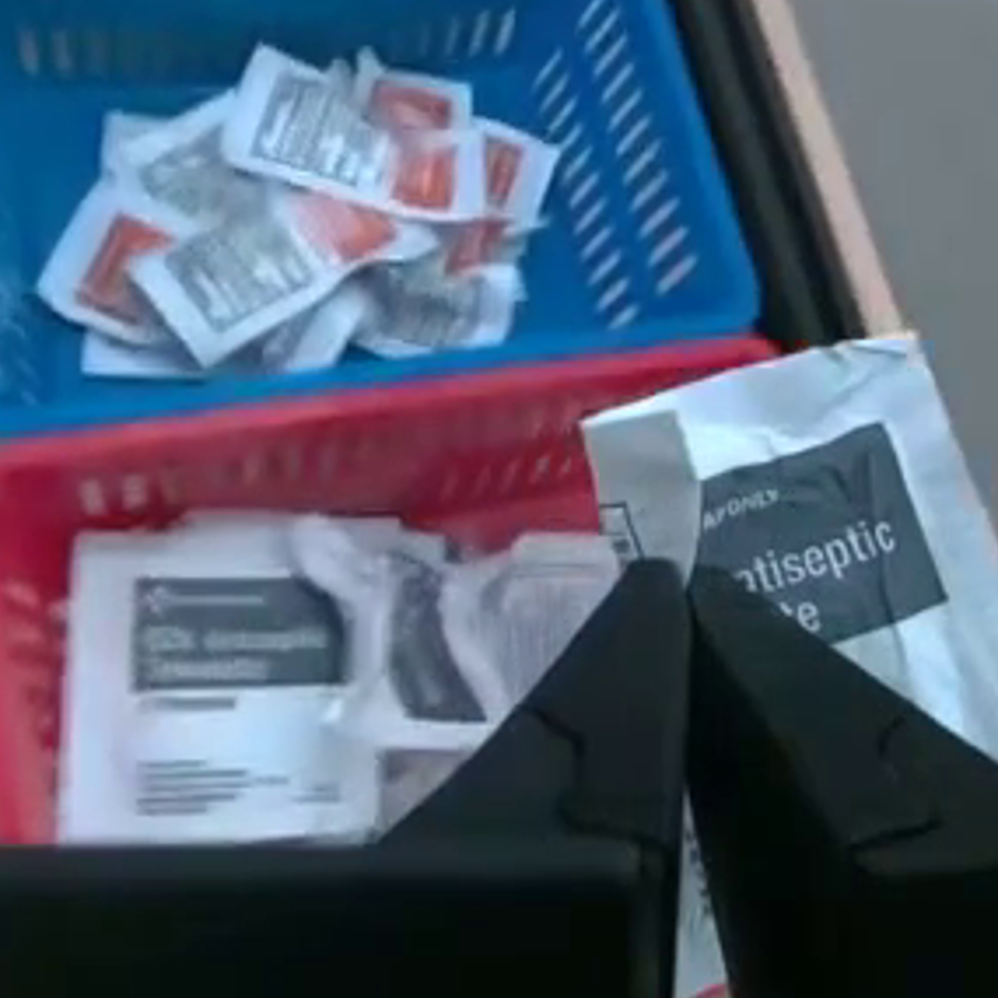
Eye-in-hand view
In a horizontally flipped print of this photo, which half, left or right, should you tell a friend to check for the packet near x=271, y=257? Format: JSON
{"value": "right"}
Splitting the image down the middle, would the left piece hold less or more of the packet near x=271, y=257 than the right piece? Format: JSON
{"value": "more"}
